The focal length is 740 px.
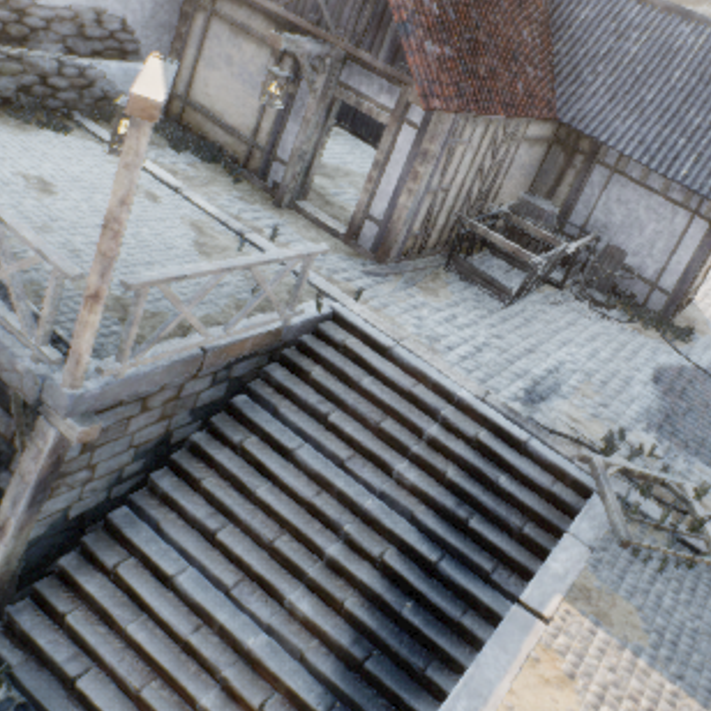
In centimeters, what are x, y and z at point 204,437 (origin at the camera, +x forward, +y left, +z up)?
(1003, 180, -96)

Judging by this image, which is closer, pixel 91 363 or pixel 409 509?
pixel 91 363

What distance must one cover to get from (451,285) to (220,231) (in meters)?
3.99

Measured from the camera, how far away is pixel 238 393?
10294 millimetres

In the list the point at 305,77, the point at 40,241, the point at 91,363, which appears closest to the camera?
the point at 40,241

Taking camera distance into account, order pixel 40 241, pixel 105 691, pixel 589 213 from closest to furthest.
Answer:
pixel 40 241
pixel 105 691
pixel 589 213

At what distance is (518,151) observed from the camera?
1424 cm

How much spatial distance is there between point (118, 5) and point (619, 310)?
11.1 metres

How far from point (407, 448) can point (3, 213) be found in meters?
5.14

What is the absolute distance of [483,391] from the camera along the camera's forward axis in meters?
10.1

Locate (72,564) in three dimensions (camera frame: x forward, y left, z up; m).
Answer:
(9.39, 3.04, -2.25)

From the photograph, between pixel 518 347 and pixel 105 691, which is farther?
pixel 518 347

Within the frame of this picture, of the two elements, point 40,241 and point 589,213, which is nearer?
point 40,241

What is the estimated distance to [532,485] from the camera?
30.5ft

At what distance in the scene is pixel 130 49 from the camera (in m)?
14.0

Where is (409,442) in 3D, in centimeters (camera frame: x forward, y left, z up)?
(969, -75, -106)

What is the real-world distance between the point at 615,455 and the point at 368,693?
4209mm

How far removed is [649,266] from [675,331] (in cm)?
149

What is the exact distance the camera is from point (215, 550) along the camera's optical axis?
9386 mm

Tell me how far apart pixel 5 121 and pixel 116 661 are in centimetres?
828

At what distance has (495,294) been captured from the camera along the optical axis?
13.0 m

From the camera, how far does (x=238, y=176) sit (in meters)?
13.8

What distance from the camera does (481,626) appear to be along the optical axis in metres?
8.55
